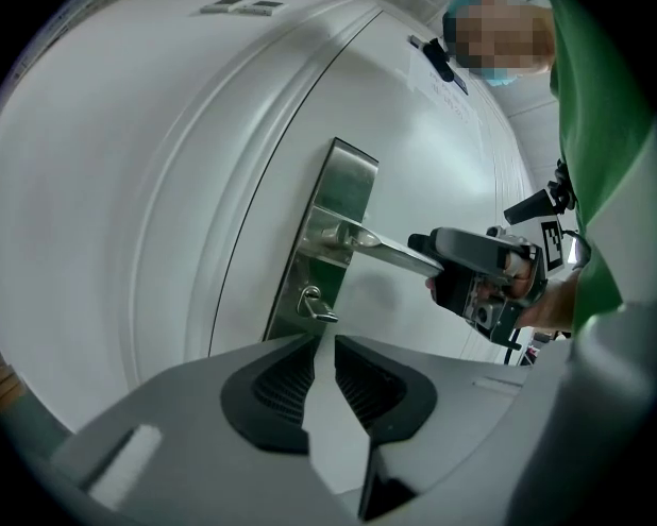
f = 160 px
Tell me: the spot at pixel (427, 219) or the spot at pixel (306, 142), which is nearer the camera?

It's the spot at pixel (306, 142).

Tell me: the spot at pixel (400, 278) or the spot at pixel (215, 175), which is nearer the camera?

It's the spot at pixel (215, 175).

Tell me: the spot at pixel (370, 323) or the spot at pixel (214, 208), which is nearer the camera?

It's the spot at pixel (214, 208).

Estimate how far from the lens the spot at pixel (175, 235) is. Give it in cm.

About 11.8 centimetres from the camera.

